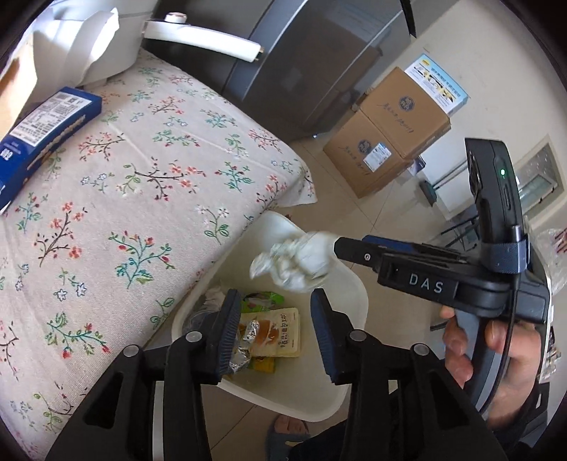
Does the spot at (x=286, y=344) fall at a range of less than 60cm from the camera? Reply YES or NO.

YES

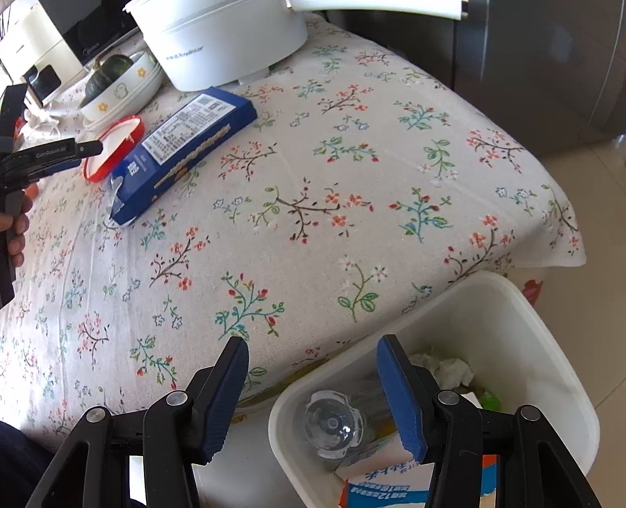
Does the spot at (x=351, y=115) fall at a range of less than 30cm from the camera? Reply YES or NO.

YES

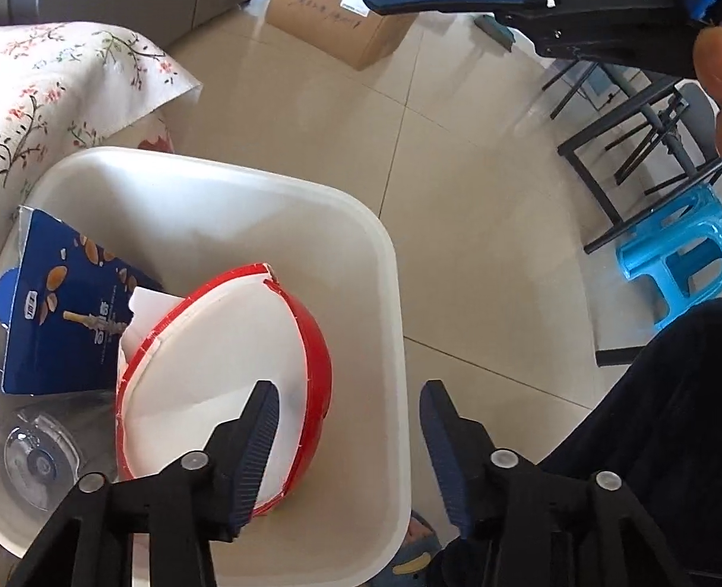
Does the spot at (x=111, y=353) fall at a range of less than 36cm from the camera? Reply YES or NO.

YES

